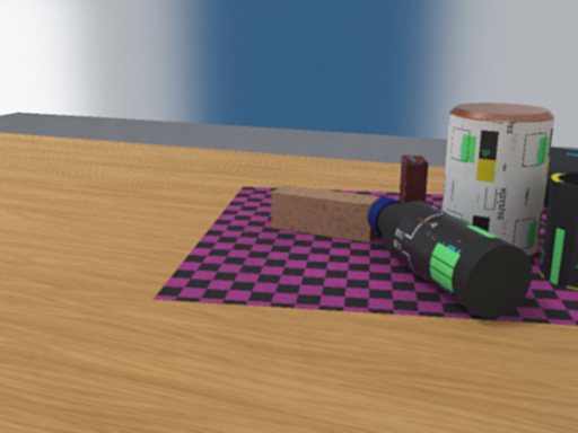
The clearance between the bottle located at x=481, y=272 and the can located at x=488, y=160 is 1.3 cm.
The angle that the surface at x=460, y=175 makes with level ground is 90 deg.
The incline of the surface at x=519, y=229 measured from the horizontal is 90 deg.
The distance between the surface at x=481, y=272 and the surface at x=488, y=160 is 11.1 cm.
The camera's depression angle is 17 deg.
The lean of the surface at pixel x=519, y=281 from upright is 0 deg.
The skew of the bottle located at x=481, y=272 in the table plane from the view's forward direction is 20 deg.
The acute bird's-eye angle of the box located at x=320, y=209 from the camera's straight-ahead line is 66 deg.
